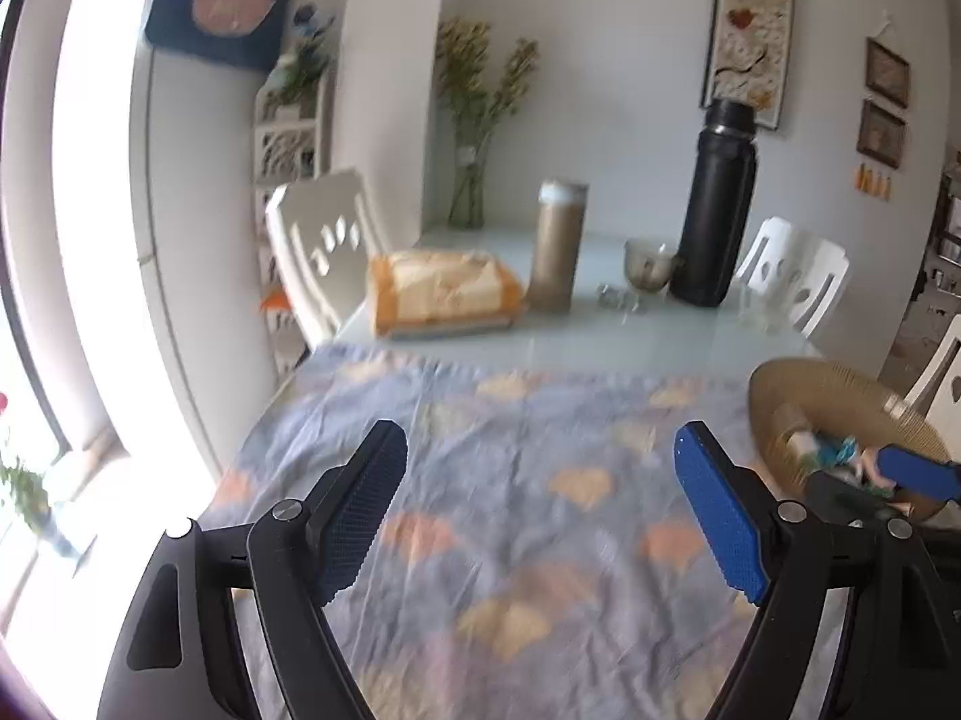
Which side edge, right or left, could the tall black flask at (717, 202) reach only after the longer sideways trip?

Left.

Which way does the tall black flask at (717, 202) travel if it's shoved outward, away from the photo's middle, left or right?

Right.

